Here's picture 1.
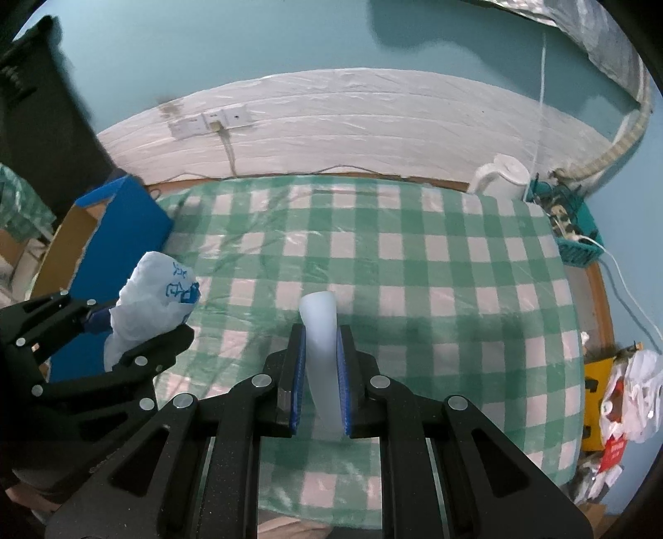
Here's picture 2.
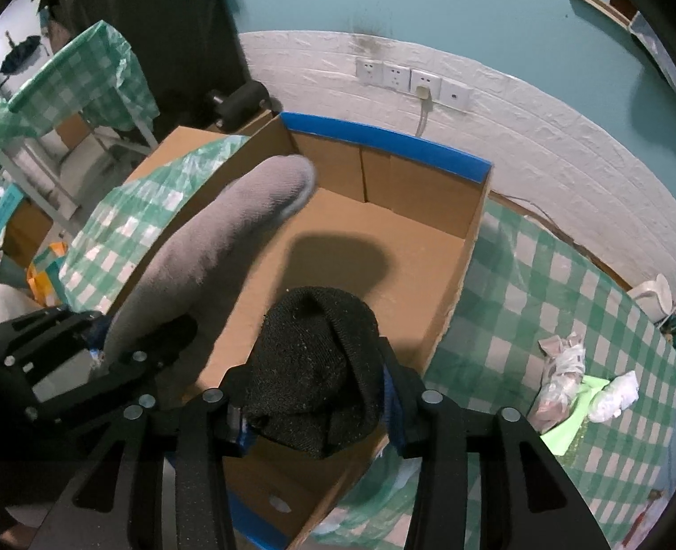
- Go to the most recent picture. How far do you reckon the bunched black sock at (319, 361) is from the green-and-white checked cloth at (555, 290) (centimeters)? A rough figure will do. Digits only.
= 32
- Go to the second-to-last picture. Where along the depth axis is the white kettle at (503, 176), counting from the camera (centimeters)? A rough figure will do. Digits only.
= 50
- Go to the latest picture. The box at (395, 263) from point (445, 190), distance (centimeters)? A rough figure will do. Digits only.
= 9
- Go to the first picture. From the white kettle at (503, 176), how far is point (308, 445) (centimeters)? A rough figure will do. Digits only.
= 69
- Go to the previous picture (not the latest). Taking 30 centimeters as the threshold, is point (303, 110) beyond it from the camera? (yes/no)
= Yes.
